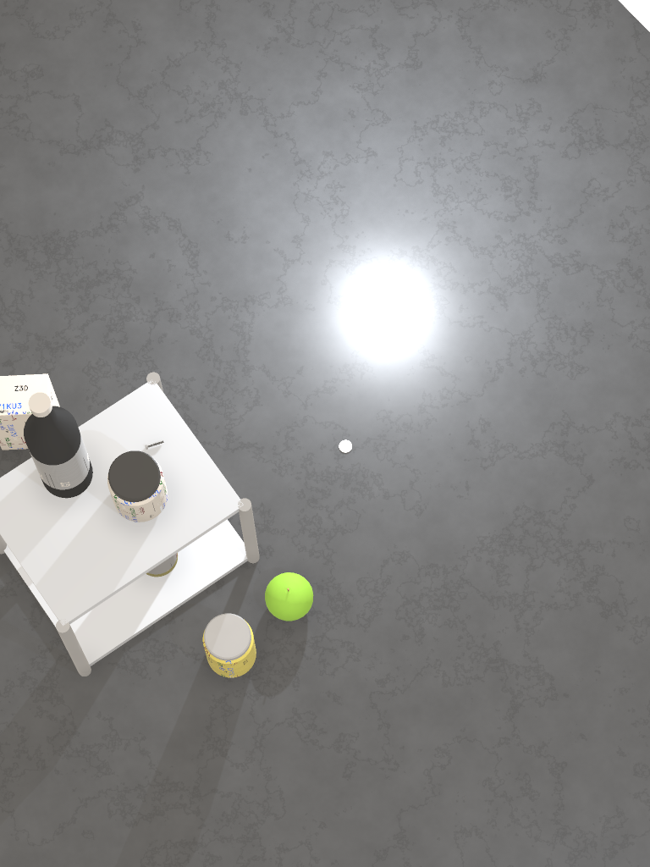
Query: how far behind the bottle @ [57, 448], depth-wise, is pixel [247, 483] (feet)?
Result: I'd say 1.6ft.
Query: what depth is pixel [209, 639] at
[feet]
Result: Somewhere near 11.1ft.
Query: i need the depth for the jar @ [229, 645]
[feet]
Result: Its depth is about 11.1ft.
